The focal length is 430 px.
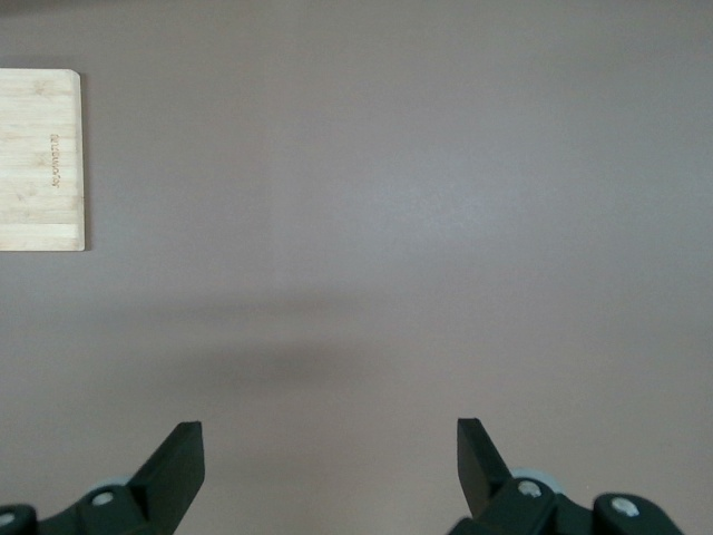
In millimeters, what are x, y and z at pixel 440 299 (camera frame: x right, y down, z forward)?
(112, 41, 593)

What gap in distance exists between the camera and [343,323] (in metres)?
0.596

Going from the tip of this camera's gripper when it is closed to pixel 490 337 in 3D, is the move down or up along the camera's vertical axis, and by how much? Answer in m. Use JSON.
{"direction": "down", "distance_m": 0.034}

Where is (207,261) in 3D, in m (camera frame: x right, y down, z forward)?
(-0.208, -0.011, 0.592)

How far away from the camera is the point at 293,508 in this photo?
611 mm

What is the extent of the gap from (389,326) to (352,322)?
0.051 m

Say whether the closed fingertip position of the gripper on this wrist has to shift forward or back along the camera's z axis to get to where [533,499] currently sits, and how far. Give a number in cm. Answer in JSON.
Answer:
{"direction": "back", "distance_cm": 6.3}

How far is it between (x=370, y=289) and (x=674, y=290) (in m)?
0.421

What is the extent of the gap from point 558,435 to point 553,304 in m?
0.185

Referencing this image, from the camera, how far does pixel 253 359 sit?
0.599 meters

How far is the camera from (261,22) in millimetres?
574

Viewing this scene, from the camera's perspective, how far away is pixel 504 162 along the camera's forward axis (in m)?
0.582

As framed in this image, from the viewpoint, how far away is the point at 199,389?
0.602 m

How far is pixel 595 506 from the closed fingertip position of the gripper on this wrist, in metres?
0.092

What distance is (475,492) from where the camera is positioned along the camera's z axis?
130 millimetres

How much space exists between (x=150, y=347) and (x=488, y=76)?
0.593 metres

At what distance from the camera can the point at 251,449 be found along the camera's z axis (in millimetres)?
606

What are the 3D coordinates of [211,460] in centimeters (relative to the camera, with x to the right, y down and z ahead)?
(-21.0, 27.2, 60.7)

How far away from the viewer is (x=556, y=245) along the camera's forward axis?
58.8 centimetres

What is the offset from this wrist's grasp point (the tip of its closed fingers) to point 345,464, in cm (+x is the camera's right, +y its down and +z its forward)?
(-0.8, 21.6, 44.3)

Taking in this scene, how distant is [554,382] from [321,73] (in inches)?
20.95

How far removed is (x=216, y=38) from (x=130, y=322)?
15.98 inches
